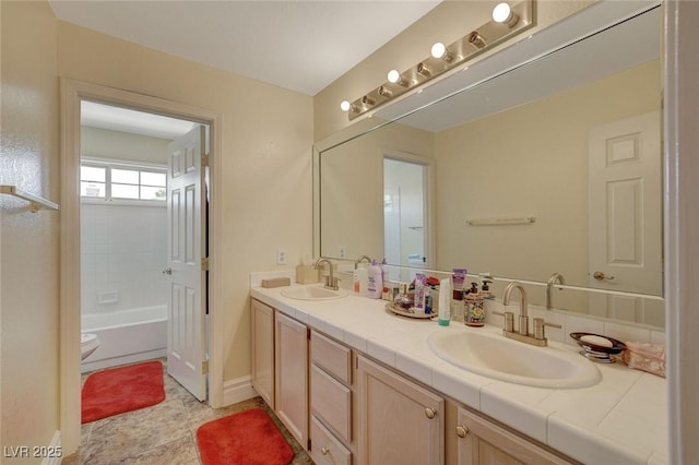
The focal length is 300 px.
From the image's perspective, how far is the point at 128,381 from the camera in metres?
2.49

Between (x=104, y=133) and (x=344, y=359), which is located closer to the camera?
(x=344, y=359)

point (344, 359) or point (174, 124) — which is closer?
point (344, 359)

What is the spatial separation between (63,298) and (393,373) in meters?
1.83

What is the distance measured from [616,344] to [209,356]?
2.27 meters

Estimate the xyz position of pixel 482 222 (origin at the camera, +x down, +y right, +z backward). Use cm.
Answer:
(-5, 63, -144)

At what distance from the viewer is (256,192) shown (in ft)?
7.52

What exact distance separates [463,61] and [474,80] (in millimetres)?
111

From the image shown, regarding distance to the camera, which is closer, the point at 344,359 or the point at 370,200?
the point at 344,359

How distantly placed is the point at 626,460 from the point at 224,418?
2.11 meters

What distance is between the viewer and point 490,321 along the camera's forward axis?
4.33 feet

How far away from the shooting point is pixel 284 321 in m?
1.78

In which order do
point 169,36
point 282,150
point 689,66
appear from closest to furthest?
point 689,66, point 169,36, point 282,150

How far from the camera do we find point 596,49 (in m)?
1.08

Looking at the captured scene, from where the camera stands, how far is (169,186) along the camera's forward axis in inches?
103

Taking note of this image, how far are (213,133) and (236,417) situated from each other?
193cm

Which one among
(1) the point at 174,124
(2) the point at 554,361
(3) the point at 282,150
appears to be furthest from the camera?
(1) the point at 174,124

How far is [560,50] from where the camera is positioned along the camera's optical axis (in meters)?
1.17

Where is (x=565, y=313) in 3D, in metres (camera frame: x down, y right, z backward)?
(0.30, 0.80, -1.12)

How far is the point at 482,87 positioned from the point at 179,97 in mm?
1864

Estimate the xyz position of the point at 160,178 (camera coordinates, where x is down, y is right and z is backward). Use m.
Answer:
(-0.68, -2.37, -3.80)

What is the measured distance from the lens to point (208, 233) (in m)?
2.17

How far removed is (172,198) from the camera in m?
2.58
